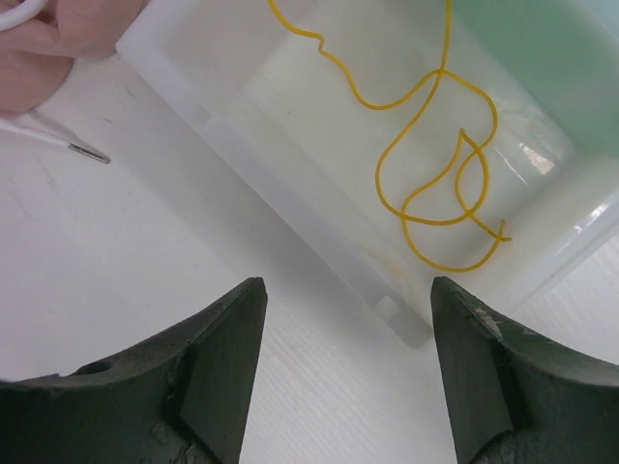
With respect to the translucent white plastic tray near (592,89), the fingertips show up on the left side of the frame.
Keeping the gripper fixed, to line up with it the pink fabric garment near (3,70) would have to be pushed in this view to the right.
